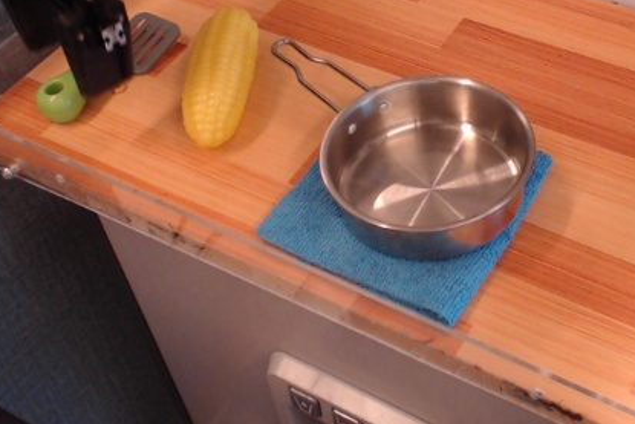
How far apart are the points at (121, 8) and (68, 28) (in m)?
0.03
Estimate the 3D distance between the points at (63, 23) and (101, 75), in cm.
4.0
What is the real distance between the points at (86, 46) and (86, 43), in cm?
0.2
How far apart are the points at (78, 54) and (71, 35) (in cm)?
1.0
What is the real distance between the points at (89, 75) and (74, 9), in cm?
3.4
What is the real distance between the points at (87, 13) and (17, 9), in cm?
7.2
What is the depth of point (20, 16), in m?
0.46
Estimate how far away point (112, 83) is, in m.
0.45
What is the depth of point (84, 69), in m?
0.43
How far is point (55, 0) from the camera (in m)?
0.43
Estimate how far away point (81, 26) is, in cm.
41.3
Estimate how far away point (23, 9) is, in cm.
46.2
